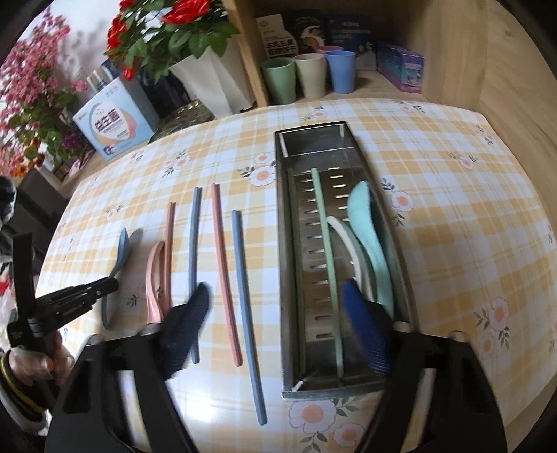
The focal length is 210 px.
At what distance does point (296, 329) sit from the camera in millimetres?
159

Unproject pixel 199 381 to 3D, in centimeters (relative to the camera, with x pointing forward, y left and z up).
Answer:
(15.9, 7.1, -14.2)

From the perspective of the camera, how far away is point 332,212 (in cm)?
22.4

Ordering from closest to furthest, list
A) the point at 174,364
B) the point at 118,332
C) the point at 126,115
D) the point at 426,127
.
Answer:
the point at 174,364, the point at 118,332, the point at 426,127, the point at 126,115

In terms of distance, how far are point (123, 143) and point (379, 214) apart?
751 mm

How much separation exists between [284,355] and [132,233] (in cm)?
29.1

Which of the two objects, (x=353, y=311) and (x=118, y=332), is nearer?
(x=353, y=311)

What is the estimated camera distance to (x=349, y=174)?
24.7 centimetres

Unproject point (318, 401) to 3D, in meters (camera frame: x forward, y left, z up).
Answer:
(0.133, -0.035, -0.138)

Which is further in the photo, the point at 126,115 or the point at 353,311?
the point at 126,115

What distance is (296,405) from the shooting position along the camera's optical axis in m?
0.135

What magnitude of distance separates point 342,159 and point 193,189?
0.213 m

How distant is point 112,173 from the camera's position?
0.435m

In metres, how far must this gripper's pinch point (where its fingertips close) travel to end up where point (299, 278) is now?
0.066

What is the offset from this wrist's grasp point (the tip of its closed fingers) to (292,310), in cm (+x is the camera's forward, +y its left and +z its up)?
(2.9, -1.3, -2.4)

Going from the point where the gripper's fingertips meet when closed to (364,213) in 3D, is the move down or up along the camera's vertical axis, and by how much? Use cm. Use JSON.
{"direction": "up", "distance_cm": 5.2}

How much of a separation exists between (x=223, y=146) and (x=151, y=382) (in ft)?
1.175

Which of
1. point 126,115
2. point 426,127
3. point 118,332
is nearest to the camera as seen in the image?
point 118,332

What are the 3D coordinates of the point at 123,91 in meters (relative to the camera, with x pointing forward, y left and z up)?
(0.387, 0.417, 0.387)

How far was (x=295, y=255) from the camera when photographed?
7.95 inches

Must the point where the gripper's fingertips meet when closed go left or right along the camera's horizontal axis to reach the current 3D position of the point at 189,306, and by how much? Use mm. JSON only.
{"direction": "left", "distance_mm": 38}

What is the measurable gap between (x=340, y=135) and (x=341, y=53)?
31.7 cm

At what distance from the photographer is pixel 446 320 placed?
137 millimetres

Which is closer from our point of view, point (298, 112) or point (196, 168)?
point (196, 168)

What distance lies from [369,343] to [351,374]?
9.9 cm

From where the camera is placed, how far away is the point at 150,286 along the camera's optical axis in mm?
205

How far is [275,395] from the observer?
14.3cm
